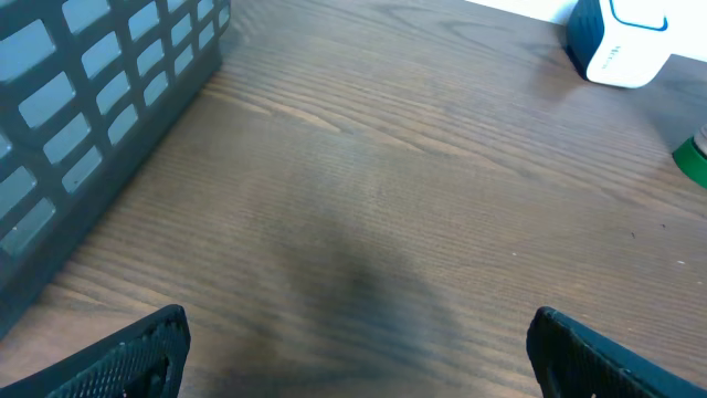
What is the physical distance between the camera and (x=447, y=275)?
0.772 ft

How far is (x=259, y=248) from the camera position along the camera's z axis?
0.736ft

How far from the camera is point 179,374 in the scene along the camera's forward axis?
0.322 ft

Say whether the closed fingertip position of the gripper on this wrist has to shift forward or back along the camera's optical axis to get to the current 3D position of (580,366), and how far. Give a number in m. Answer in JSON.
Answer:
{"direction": "back", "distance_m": 0.021}

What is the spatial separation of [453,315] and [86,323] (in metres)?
0.202

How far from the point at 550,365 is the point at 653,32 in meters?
0.463

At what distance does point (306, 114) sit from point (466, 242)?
0.550ft

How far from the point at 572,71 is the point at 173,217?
1.527 feet

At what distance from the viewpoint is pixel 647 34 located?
0.385 metres

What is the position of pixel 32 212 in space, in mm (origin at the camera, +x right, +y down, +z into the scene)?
(-141, 6, 154)

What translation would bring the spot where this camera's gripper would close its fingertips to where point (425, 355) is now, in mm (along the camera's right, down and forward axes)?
(41, 54, 107)

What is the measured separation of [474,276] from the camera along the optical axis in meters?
0.238

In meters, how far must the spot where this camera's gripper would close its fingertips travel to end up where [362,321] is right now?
0.118

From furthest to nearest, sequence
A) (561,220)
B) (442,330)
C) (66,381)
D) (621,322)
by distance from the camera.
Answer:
(561,220) > (621,322) > (442,330) > (66,381)

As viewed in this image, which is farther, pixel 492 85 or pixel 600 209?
pixel 492 85

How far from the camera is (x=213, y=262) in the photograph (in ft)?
0.702

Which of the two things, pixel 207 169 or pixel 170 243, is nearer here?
pixel 170 243

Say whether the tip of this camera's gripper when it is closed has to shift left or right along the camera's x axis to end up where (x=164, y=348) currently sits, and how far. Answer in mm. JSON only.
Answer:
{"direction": "left", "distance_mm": 46}

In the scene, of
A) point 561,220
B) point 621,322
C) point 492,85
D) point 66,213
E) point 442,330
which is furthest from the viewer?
point 492,85

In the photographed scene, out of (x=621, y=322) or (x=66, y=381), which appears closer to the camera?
(x=66, y=381)

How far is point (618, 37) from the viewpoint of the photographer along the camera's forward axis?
0.385m

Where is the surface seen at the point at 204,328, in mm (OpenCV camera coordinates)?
(-81, 69, 191)

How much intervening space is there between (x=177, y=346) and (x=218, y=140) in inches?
8.03

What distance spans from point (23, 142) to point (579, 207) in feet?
1.154

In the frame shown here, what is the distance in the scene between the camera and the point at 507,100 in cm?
37.2

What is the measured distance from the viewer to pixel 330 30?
39.9 cm

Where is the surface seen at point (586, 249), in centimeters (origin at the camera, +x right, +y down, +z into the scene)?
(17.4, 3.8, 26.8)
